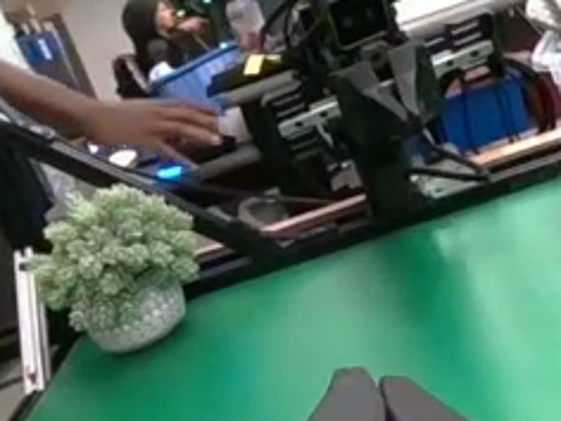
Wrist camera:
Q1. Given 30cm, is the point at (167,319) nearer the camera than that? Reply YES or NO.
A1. NO.

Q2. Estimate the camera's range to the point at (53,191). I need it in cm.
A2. About 79.3cm.

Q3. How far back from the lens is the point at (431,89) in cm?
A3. About 57.6cm.

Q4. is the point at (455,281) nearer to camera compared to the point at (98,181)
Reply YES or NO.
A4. YES.

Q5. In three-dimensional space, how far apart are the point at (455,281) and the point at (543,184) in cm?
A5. About 20.3cm.

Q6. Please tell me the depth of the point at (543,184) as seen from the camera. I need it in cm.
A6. About 75.6cm.

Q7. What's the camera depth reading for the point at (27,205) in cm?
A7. About 78.1cm.

